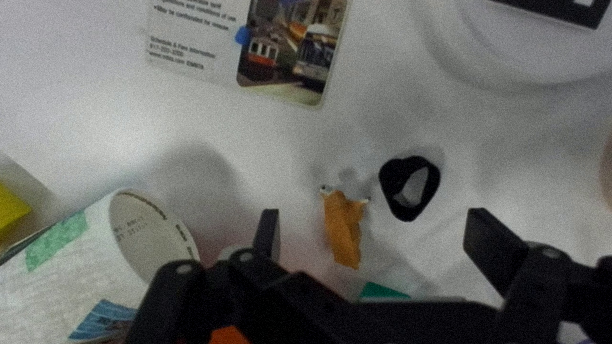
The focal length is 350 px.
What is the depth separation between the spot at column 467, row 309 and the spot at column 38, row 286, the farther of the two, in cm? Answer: roughly 4.5 cm
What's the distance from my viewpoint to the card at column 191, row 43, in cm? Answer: roughly 16.2 cm
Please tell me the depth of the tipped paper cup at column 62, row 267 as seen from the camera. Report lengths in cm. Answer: roughly 13.9 cm
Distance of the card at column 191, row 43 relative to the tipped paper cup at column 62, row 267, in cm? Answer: roughly 10.9 cm
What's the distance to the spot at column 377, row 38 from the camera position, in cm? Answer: roughly 15.9 cm
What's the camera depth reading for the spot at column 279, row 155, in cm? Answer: roughly 18.1 cm
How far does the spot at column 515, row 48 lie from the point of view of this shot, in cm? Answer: roughly 15.9 cm
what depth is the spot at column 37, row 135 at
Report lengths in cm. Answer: roughly 18.1 cm
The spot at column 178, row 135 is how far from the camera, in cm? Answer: roughly 17.9 cm
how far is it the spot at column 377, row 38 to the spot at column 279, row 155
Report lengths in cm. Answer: roughly 7.3 cm
